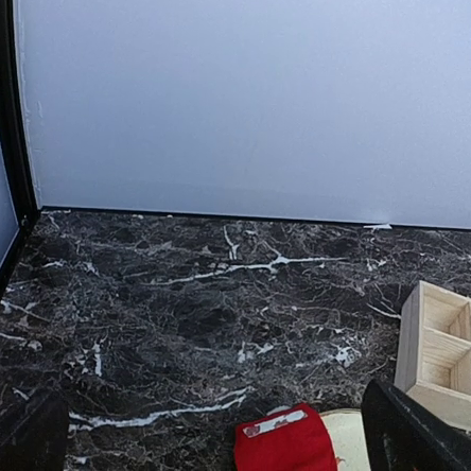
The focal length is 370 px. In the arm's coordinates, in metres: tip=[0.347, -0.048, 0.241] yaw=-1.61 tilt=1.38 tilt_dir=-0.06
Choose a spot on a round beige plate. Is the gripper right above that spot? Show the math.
Round beige plate: pixel (342, 423)
Where the gripper would land: below the picture
Offset right in the picture ~ 0.146 m
Offset up in the picture ~ 0.081 m
Picture right, in the arm's axes = (cos(yaw), sin(yaw)) = (cos(-1.61), sin(-1.61)) = (-0.039, -0.999)
Picture up, in the arm's axes = (-sin(yaw), cos(yaw)) = (0.999, -0.039)
Move = offset right * picture right + offset up * picture up = 0.146 * (-0.039, -0.999) + 0.081 * (0.999, -0.039) = (0.075, -0.149) m
Goal = tip + move = (0.347, -0.048) + (0.075, -0.149) = (0.422, -0.197) m
Distance to move = sqrt(0.075**2 + (-0.149)**2) = 0.167 m
Lined up (within 0.02 m)? 0.167 >= 0.02, so no
